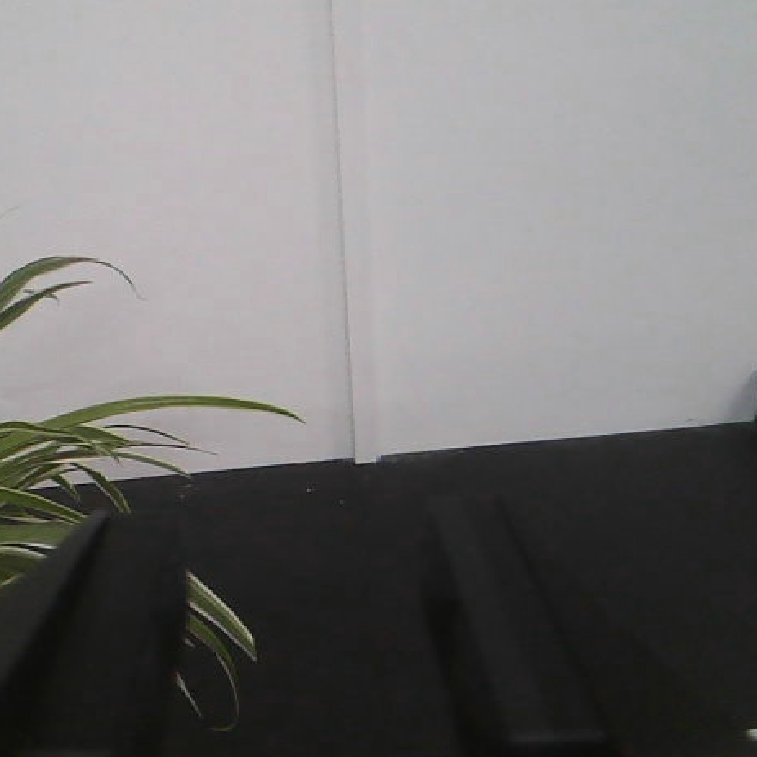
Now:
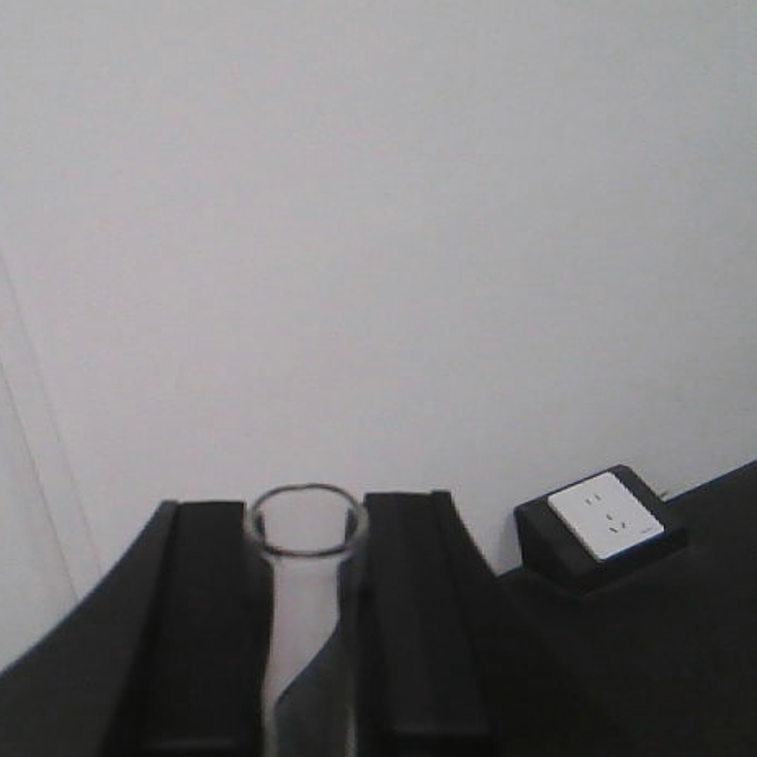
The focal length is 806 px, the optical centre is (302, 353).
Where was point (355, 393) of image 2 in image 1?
[641, 212]
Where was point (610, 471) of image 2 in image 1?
out of view
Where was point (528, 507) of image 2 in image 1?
out of view
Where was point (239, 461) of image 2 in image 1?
[513, 249]
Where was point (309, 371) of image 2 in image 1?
[603, 180]
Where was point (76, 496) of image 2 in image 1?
[368, 242]
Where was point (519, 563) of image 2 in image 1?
[751, 417]
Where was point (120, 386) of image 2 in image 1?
[428, 154]
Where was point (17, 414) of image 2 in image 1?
[339, 158]
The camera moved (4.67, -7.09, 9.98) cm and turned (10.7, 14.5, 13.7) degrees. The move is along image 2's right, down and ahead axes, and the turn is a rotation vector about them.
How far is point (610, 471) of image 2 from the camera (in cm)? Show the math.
Same point in image 1: out of view, so can't triangulate
Depth ≈ 88.1 cm
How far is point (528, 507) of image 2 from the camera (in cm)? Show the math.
Same point in image 1: out of view, so can't triangulate
Depth ≈ 85.4 cm
